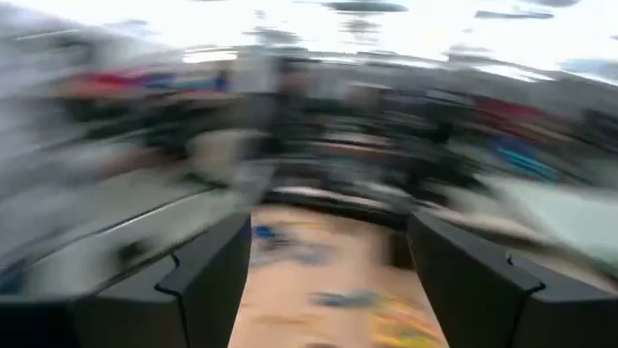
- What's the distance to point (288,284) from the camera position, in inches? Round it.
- 19in
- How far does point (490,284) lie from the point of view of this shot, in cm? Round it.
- 7cm
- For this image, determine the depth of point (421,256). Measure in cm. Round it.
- 10cm
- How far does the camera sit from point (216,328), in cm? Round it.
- 8cm
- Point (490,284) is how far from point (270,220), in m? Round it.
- 0.68m
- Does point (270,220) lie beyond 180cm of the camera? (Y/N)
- N
